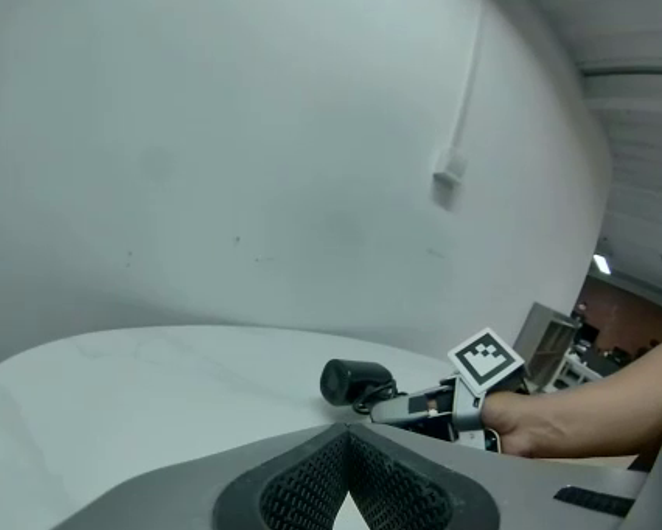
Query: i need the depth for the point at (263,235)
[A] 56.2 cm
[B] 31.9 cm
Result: A
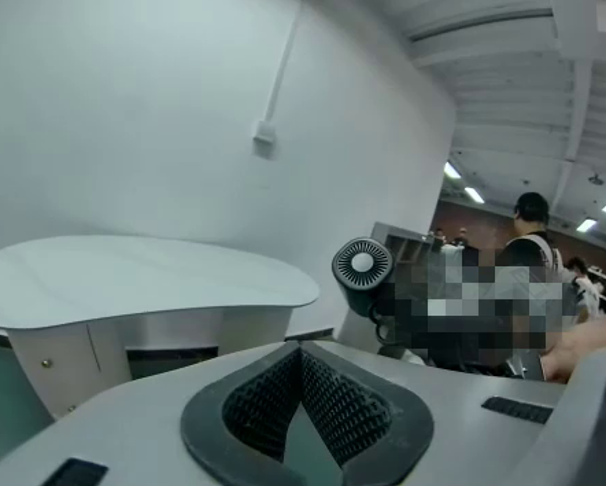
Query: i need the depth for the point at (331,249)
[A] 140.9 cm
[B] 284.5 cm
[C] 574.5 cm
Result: A
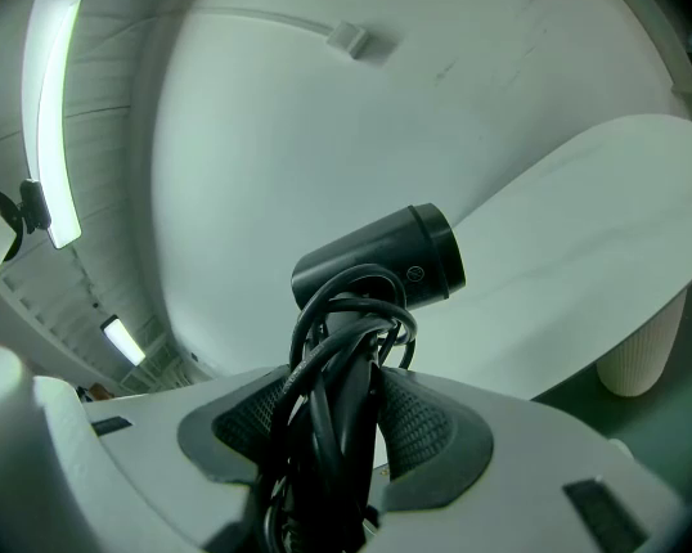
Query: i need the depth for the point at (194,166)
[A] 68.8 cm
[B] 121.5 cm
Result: A
